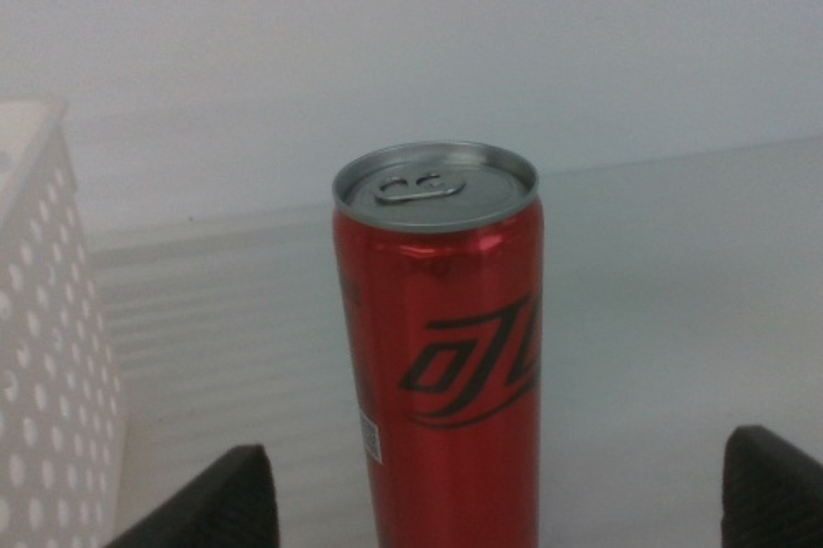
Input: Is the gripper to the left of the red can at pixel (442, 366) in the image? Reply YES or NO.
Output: NO
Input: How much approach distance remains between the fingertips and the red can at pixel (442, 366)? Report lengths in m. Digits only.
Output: 0.070
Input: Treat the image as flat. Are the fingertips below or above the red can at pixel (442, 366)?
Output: below
